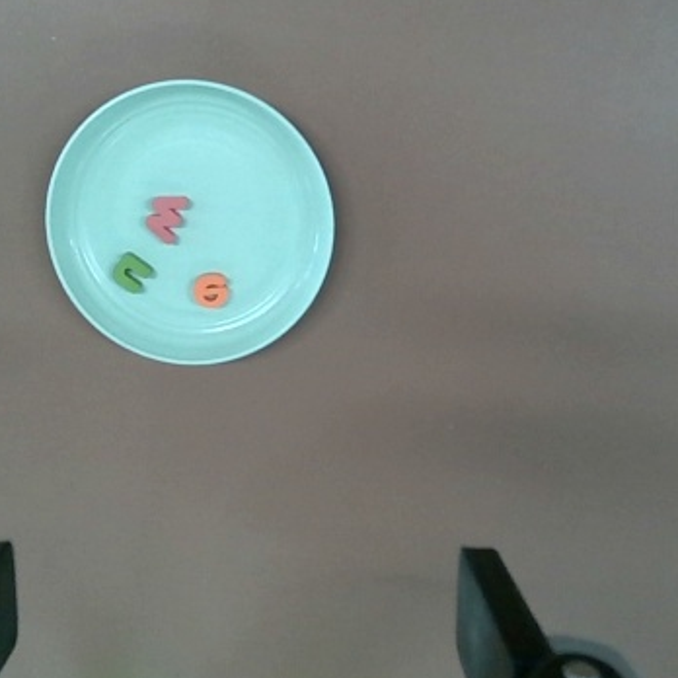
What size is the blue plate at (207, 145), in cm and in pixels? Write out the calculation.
Real size: about 19.8 cm
Edge pixels: (47, 222), (334, 222)
Apparent size = 334 - 47 = 287 px
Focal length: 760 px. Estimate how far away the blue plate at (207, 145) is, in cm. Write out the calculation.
Depth = focal length * real size / apparent size = 760 * 19.8 / 287 = 52.4 cm
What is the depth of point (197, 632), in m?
0.630
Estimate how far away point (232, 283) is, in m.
0.550
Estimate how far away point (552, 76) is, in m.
0.516
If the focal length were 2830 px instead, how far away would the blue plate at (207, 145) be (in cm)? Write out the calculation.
Depth = focal length * real size / apparent size = 2830 * 19.8 / 287 = 195.2 cm
